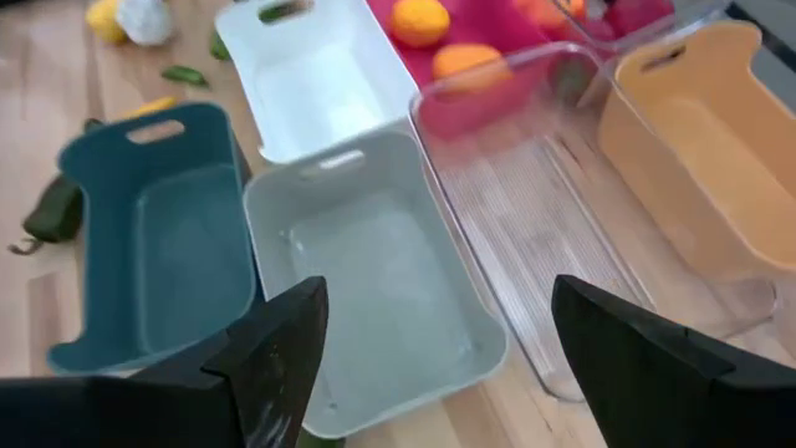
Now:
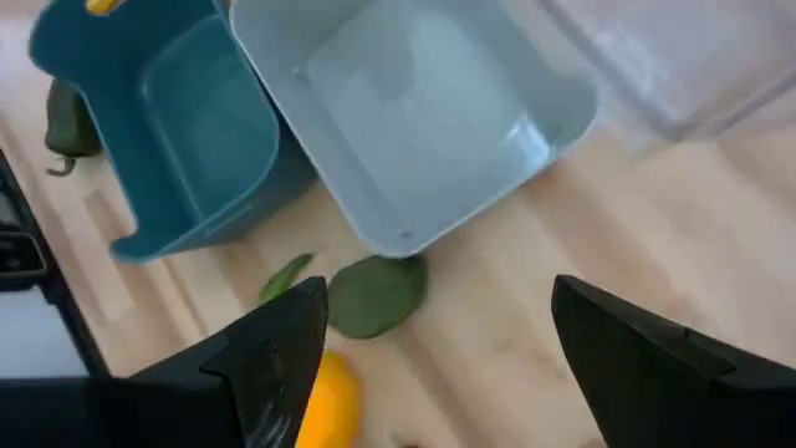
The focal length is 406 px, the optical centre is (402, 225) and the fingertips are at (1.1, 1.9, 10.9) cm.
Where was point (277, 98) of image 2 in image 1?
[259, 256]
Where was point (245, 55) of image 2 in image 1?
[245, 218]
